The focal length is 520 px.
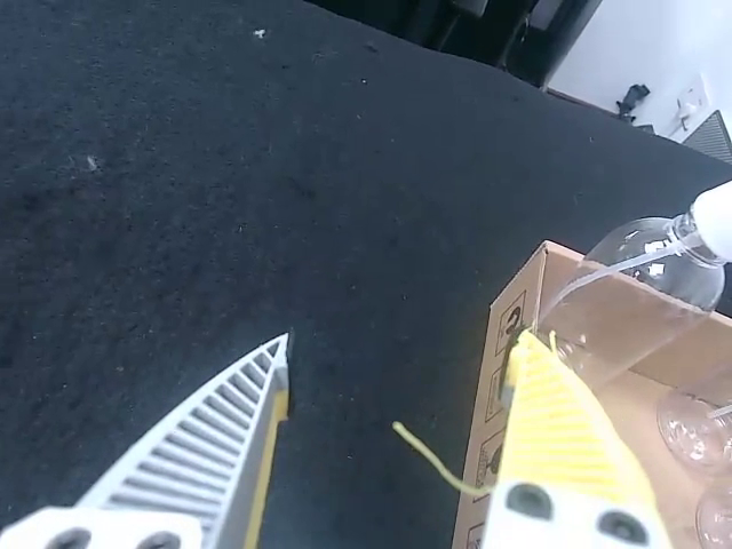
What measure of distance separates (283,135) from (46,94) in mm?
123

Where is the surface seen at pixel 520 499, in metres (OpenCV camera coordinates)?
(0.025, 0.035, 0.078)

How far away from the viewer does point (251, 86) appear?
316 mm

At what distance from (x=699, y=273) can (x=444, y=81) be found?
0.842 ft

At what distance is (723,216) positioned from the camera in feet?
0.484

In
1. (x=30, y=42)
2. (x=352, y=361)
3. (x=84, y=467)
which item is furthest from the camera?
(x=30, y=42)

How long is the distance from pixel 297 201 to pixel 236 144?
0.050 m

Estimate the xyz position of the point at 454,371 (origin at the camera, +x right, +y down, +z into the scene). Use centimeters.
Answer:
(4.6, 4.7, 23.5)

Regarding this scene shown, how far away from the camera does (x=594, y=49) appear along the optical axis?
1757 mm

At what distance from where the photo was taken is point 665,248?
0.532ft

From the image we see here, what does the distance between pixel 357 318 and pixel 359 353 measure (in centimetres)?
1.8

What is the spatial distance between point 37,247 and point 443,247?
189 millimetres

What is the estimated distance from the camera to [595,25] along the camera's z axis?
1710mm

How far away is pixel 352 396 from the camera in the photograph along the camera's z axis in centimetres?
21.6

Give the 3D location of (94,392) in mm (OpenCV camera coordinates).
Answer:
(-94, 46, 191)

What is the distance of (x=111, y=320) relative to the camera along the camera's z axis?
8.22 inches

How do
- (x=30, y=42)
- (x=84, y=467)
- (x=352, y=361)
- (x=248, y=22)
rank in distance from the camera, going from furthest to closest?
1. (x=248, y=22)
2. (x=30, y=42)
3. (x=352, y=361)
4. (x=84, y=467)

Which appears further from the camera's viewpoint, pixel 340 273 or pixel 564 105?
pixel 564 105

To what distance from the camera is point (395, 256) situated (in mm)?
265

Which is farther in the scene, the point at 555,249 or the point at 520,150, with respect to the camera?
the point at 520,150

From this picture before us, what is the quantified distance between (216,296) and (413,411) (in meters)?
0.097

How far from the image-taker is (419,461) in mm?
207
